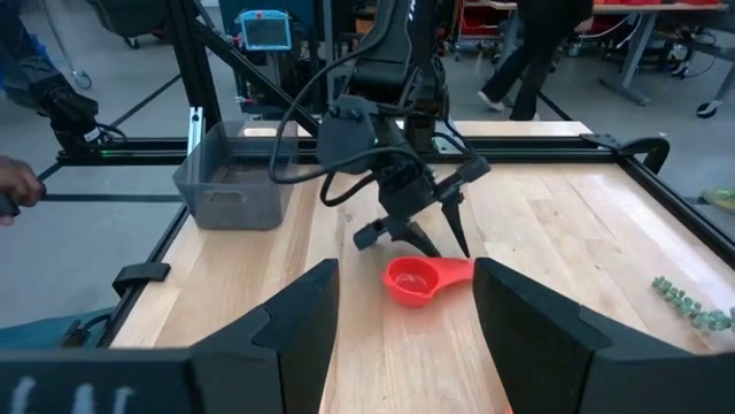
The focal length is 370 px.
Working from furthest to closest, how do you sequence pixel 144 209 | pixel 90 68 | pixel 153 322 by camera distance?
pixel 90 68, pixel 144 209, pixel 153 322

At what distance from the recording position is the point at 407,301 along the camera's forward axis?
1.301 feet

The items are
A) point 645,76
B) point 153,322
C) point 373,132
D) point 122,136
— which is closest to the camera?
point 373,132

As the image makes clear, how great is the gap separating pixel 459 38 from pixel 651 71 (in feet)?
6.05

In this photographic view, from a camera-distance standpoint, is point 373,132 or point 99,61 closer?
point 373,132

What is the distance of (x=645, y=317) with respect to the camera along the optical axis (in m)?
0.39

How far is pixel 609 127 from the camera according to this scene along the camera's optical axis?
8.529ft

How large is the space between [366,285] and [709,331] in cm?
35.7

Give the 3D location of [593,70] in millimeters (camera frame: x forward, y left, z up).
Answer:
(3555, -2169, 1334)

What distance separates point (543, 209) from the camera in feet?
1.79

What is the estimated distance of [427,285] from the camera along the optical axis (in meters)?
0.41

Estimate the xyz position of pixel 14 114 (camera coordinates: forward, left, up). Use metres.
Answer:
(3.001, 2.898, 0.770)

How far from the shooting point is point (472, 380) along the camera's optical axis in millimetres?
338

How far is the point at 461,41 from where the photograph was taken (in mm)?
3852

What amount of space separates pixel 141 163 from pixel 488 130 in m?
0.65

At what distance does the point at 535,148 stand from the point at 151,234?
180.3 centimetres

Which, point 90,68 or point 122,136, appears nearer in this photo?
point 122,136

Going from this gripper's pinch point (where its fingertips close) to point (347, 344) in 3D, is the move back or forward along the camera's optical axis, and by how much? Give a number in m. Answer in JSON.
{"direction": "forward", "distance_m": 0.260}

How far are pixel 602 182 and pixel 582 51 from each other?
3985mm

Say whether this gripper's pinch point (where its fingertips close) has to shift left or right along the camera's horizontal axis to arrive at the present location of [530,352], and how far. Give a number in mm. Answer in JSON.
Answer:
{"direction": "right", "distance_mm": 22}

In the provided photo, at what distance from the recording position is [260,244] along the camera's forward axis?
0.49m

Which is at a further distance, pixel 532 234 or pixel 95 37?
pixel 95 37

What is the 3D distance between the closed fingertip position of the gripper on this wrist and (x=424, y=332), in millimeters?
294

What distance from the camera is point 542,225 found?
1.684 ft

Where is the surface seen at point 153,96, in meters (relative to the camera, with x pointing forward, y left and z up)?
(3.181, 1.866, 0.974)

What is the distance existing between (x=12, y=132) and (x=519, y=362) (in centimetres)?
382.9

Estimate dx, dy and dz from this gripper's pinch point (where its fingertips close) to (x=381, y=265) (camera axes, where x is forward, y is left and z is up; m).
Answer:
(0.347, -0.005, -0.051)
